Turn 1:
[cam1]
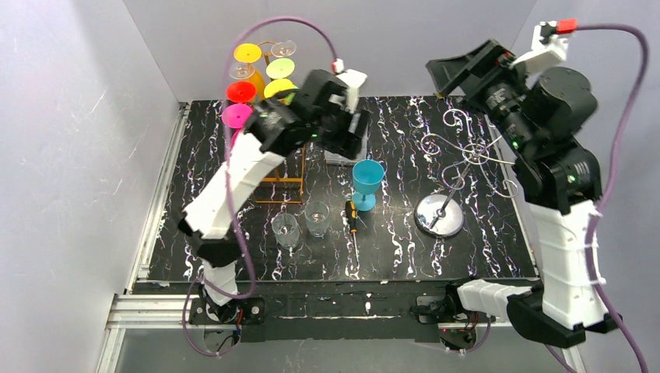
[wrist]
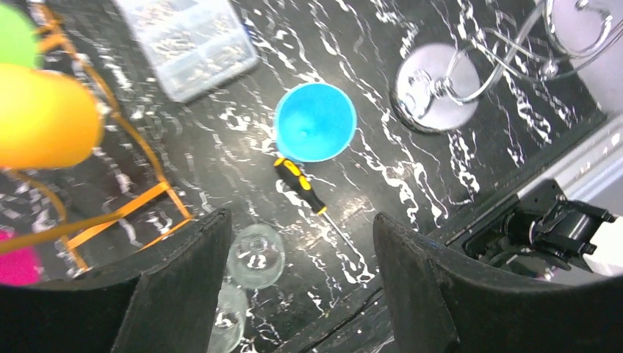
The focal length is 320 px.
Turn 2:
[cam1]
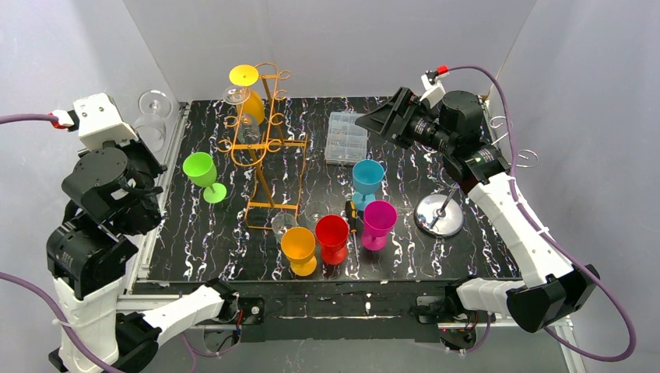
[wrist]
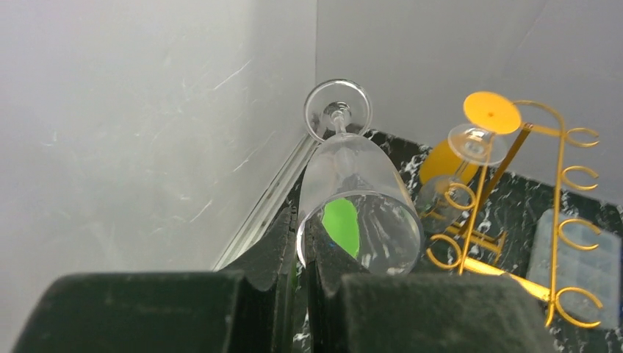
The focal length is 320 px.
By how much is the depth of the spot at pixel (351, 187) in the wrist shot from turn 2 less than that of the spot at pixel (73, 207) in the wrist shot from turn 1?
0.324 m.

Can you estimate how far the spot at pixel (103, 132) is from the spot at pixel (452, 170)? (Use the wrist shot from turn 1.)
Approx. 0.544 m.

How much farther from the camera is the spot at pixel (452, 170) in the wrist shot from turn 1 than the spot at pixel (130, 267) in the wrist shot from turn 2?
0.081 m.

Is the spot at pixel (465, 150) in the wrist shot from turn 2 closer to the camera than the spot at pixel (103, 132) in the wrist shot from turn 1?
Yes.

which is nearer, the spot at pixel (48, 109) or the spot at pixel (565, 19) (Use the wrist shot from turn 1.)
The spot at pixel (48, 109).

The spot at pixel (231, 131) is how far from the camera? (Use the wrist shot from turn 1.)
Approx. 0.480 m.

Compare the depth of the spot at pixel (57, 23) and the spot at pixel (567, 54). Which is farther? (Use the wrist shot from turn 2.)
The spot at pixel (567, 54).

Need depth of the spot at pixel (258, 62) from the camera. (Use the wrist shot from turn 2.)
Approx. 0.564 m.

